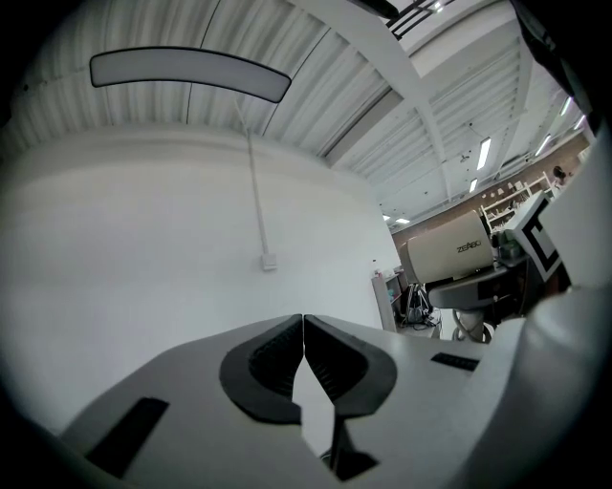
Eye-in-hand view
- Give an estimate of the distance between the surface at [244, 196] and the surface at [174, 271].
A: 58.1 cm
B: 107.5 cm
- A
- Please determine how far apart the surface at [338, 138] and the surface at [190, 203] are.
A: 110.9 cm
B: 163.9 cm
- B
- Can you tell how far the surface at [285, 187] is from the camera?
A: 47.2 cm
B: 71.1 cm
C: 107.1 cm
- C
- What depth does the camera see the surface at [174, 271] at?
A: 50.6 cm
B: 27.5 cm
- A
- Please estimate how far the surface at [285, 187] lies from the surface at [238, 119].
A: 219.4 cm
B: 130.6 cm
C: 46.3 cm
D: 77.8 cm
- D
